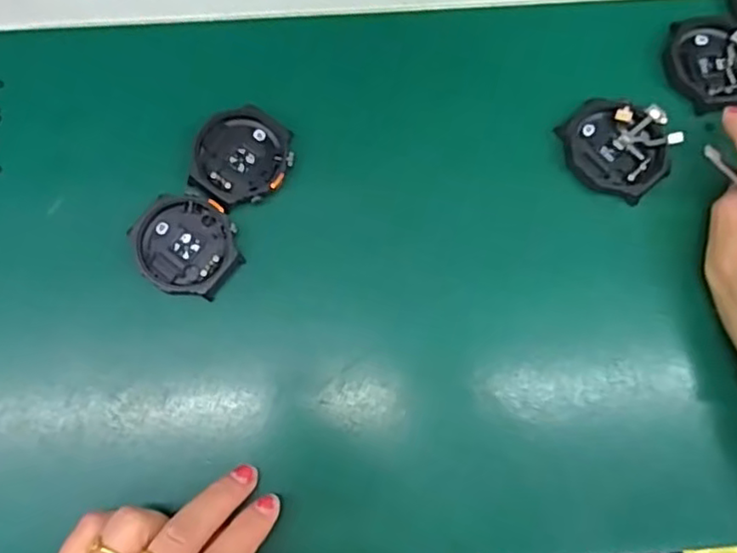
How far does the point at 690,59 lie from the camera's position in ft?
1.197

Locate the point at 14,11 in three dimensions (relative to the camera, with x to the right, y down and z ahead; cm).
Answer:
(-20.5, -15.3, 33.6)

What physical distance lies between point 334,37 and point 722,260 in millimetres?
226

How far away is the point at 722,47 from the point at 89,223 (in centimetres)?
35.4

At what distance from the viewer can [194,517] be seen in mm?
258

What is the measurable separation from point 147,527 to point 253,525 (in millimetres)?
44

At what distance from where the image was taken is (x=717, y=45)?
1.208ft

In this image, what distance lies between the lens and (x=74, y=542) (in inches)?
9.92

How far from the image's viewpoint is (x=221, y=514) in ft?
0.872

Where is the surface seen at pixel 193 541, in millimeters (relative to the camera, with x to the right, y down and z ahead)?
(-72, 107, 253)

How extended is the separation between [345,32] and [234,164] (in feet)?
0.341

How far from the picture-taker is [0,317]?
0.295 m

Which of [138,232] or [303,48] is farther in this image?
[303,48]

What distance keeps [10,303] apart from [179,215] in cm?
9.6

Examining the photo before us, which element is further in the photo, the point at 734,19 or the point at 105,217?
the point at 734,19

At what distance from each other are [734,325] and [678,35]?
159mm

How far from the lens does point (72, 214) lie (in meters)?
0.314

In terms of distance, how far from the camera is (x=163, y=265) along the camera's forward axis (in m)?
0.308

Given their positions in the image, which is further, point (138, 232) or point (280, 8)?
point (280, 8)

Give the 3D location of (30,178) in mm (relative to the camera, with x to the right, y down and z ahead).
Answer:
(-180, -52, 313)

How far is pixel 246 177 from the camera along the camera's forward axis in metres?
0.322
